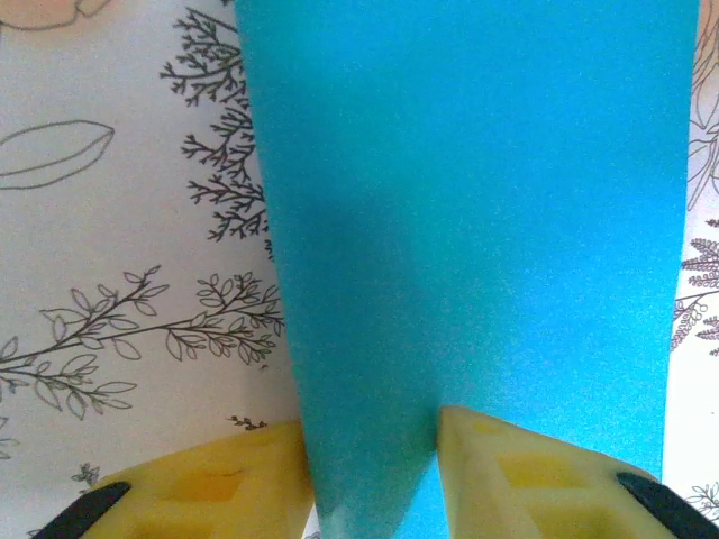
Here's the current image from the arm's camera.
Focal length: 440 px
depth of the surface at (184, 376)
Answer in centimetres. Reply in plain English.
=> Roughly 8.1cm.
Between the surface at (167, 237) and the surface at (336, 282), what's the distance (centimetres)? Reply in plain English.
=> 3.0cm or so.
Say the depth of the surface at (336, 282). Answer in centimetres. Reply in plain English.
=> 7.8cm, roughly.
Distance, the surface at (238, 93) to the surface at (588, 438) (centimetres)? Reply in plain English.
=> It comes to 10.9cm.
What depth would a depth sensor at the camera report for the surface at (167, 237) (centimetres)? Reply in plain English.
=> The surface at (167, 237) sits about 7.4cm away.
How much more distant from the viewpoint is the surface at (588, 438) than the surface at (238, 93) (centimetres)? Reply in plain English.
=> The surface at (588, 438) is 3.5cm farther back.
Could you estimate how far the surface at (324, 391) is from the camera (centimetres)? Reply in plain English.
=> 8.2cm or so.
